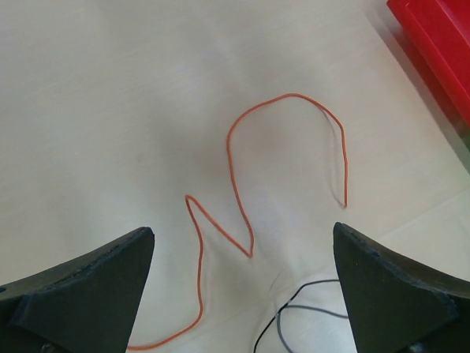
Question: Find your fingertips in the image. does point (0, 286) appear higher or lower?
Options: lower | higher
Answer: lower

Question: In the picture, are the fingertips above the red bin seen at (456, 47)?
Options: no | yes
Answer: no

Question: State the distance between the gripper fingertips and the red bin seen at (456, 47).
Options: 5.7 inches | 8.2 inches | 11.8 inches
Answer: 8.2 inches

